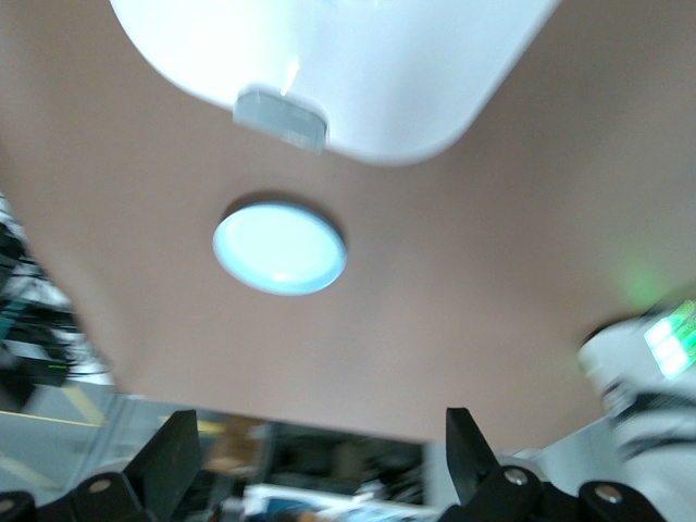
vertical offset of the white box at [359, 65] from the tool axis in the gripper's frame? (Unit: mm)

up 171

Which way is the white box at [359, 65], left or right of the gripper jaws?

right

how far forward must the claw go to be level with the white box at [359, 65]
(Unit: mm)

121

